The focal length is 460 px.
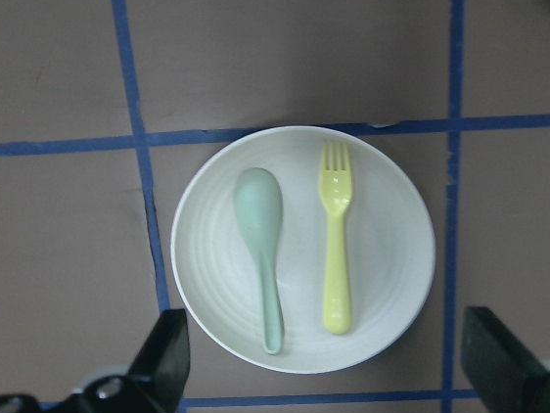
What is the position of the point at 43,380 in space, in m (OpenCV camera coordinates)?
(-0.209, 0.157, 0.421)

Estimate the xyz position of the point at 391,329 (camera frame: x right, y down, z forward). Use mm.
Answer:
(96, 100, 371)

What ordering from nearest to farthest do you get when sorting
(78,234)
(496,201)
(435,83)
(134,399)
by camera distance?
(134,399) → (435,83) → (496,201) → (78,234)

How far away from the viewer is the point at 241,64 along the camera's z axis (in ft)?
1.106

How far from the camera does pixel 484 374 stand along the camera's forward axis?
0.124 m

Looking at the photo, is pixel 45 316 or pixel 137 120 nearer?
pixel 137 120

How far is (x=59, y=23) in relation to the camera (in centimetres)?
33.6

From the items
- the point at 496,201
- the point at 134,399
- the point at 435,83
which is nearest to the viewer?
the point at 134,399

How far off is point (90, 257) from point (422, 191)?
27.6cm

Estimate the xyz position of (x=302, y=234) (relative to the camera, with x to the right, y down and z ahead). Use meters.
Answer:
(0.023, 0.023, 0.373)

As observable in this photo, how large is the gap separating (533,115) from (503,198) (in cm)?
6.6

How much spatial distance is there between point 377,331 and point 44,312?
0.935 ft

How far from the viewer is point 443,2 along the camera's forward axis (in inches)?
12.51

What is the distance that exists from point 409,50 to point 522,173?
13.0cm

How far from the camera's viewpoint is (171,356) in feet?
0.406

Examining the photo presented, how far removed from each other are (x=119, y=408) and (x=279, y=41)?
289 mm

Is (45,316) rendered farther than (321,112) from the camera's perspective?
Yes

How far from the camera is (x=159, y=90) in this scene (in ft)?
1.133

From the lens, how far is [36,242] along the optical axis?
1.259ft

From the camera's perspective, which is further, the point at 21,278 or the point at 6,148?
the point at 21,278

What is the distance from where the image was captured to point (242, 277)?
38.1cm

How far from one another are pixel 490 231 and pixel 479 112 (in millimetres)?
96

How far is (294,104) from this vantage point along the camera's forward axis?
0.344m
